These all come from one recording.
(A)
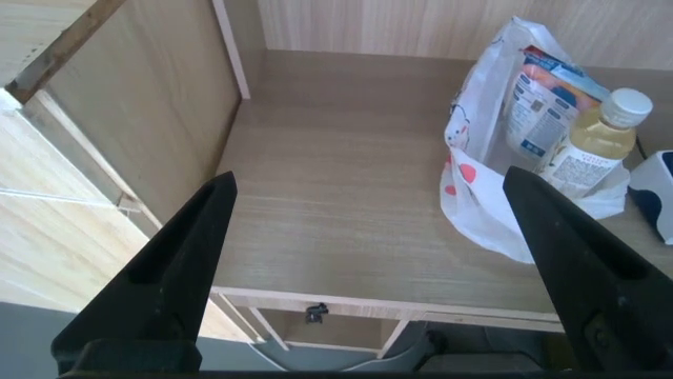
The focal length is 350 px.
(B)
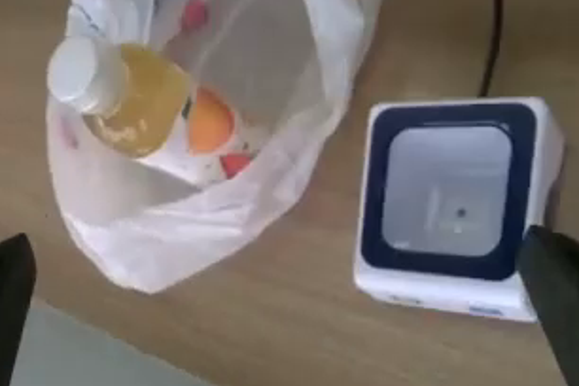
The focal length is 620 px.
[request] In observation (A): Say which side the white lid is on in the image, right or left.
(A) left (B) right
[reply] (B) right
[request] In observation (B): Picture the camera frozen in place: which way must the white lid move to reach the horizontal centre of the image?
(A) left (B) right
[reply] (B) right
